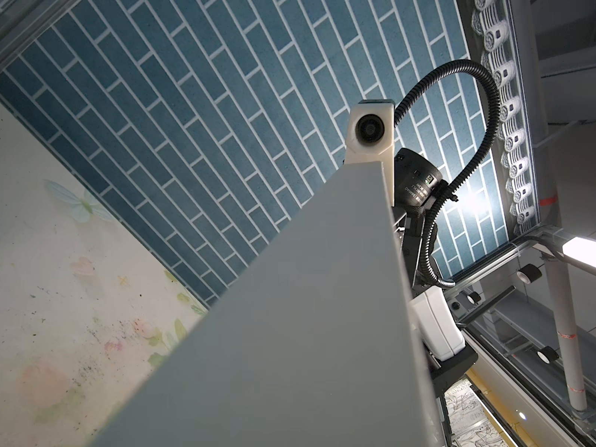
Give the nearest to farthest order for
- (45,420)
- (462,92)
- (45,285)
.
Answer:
(45,420), (45,285), (462,92)

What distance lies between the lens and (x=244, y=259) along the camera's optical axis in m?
0.674

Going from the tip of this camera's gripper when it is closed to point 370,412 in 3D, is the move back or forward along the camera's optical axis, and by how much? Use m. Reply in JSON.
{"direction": "back", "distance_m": 0.050}

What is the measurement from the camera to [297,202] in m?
0.638

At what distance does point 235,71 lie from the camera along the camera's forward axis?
1.791 ft

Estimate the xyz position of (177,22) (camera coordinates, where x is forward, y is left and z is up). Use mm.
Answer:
(517, 230, 355)

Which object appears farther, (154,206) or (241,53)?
(154,206)

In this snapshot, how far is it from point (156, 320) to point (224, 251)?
0.759ft

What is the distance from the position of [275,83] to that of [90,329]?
20.70 inches

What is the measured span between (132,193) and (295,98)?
42.3 centimetres

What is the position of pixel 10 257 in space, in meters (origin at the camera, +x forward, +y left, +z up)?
(0.326, 0.366, -0.040)

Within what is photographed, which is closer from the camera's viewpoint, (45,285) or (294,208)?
(45,285)

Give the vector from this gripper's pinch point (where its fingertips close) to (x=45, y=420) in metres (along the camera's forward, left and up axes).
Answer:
(0.167, 0.270, -0.137)

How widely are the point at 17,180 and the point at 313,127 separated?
1.711 ft

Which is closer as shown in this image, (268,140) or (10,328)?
(10,328)

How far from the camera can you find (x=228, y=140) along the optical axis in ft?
1.909

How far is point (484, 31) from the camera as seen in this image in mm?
574

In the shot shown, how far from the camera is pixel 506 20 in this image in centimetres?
57.2

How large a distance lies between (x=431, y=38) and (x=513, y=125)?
0.304 metres

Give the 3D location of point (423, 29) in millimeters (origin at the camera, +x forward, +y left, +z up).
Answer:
(569, -272, 387)

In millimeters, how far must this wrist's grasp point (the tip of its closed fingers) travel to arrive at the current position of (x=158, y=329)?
471

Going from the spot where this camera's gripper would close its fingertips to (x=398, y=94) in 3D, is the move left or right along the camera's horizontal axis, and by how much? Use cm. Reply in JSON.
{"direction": "right", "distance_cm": 23.2}

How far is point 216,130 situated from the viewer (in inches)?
22.59

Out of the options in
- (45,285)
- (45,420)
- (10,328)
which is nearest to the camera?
(45,420)

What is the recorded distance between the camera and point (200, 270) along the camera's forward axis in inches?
26.45

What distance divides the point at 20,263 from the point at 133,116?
33.9cm

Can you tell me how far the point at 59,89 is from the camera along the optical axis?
52.8 centimetres
